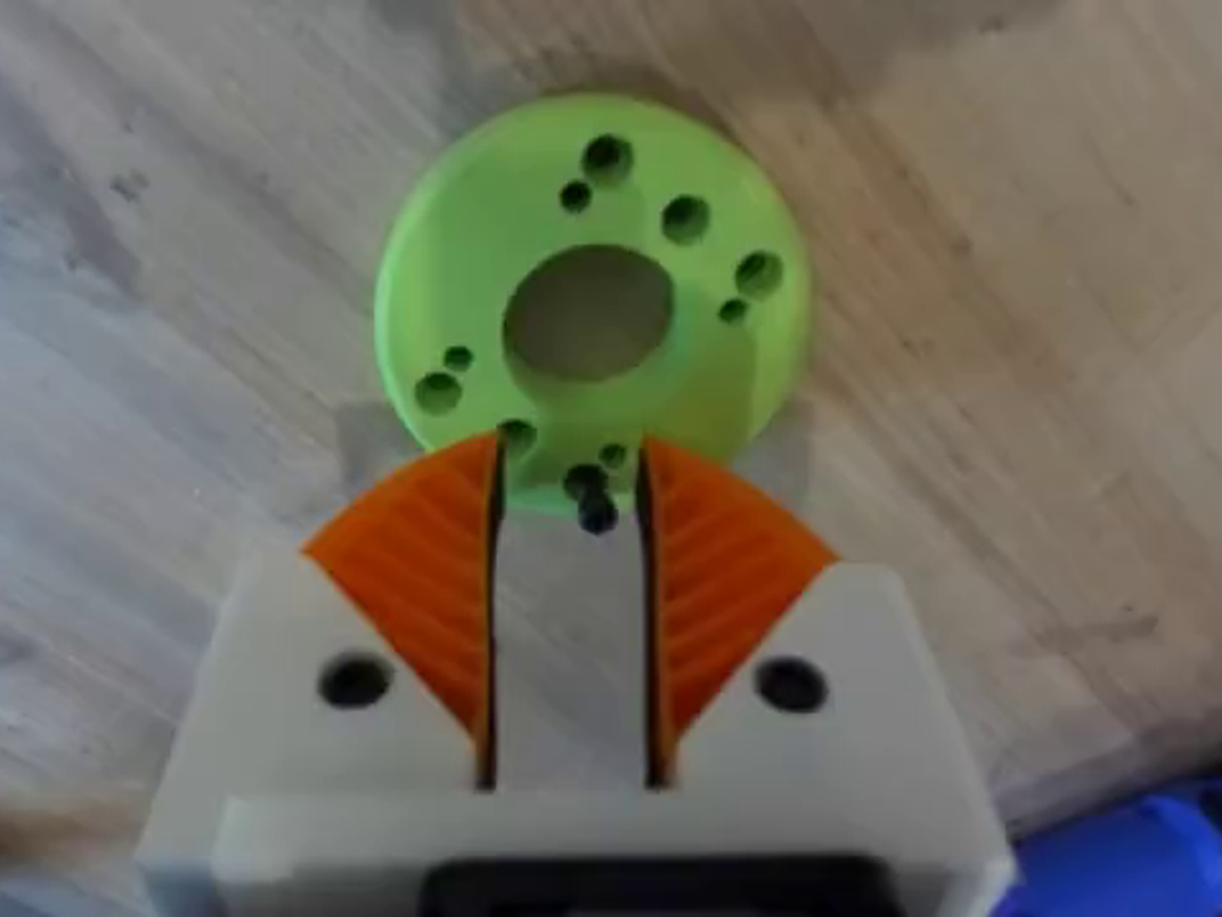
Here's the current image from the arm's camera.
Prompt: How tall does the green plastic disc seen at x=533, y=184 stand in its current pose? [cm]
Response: 2.0 centimetres

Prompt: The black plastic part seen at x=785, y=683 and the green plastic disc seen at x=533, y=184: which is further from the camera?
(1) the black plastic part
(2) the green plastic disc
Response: 2

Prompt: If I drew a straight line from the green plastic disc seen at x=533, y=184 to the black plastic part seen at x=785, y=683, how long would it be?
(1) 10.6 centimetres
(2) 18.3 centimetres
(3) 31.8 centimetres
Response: 1

